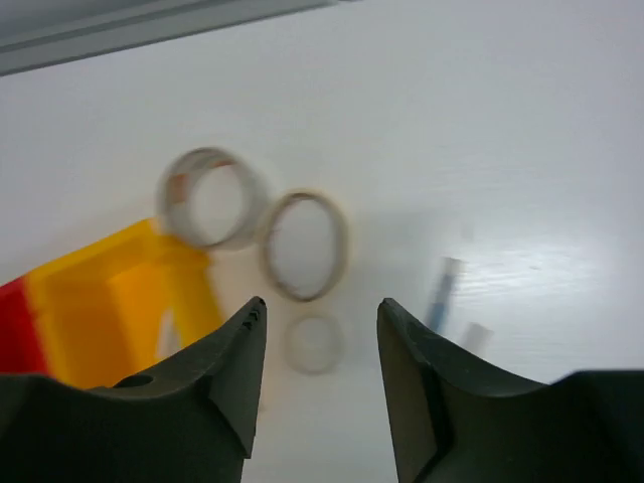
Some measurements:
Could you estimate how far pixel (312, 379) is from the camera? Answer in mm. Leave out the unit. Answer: 338
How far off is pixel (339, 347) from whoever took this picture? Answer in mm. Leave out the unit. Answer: 334
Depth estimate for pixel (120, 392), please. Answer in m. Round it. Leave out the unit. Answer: 0.06
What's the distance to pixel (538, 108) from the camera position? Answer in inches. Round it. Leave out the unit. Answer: 12
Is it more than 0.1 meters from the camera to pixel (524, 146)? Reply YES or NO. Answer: YES
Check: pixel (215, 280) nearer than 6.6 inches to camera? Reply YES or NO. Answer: NO
